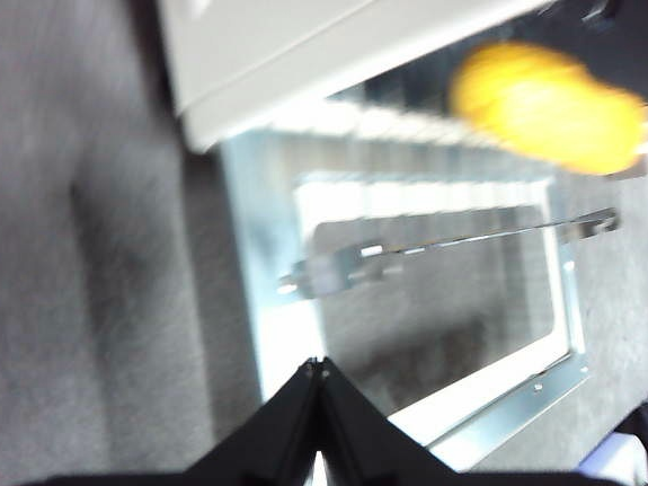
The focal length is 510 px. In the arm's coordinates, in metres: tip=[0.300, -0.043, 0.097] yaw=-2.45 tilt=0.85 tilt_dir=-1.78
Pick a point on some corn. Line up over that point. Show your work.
Corn: pixel (548, 107)
Going straight down, the gripper lands at: (158, 375)
Offset right in the picture ≈ 0.151 m
Offset up in the picture ≈ 0.120 m
Picture right, in the arm's axes = (cos(yaw), sin(yaw)) = (cos(-2.45), sin(-2.45)) = (-0.770, -0.638)
Picture up, in the arm's axes = (-sin(yaw), cos(yaw)) = (0.638, -0.770)
Move = offset right * picture right + offset up * picture up = 0.151 * (-0.770, -0.638) + 0.120 * (0.638, -0.770) = (-0.040, -0.189) m
New position = tip + move = (0.300, -0.043) + (-0.040, -0.189) = (0.260, -0.232) m
Length of the move = sqrt((-0.040)^2 + (-0.189)^2) = 0.193 m
Lined up before the move (within 0.02 m)? 0.193 >= 0.02, so no
